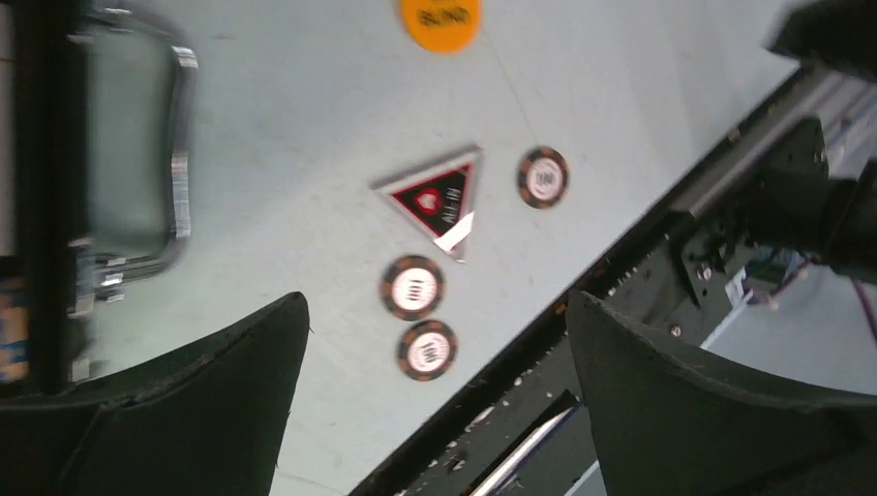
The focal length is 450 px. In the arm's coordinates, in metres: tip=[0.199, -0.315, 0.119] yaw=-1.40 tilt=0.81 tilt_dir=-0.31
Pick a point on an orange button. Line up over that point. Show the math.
Orange button: at (449, 30)
Where the gripper would land: (352, 249)
Offset right in the image ~ 0.058 m
Offset up in the image ~ 0.120 m
Image right, in the arm's axes = (cos(yaw), sin(yaw)) = (cos(-1.40), sin(-1.40)) = (0.170, -0.985)
Image up, in the arm's axes = (-sin(yaw), cos(yaw)) = (0.985, 0.170)
Move = offset right * image right + offset up * image up = 0.058 * (0.170, -0.985) + 0.120 * (0.985, 0.170) = (0.128, -0.037) m
Target = tip + move = (0.199, -0.315) + (0.128, -0.037) = (0.327, -0.352) m
Length of the move = sqrt(0.128**2 + (-0.037)**2) = 0.133 m
Already lined up (within 0.02 m)? 0.133 >= 0.02, so no
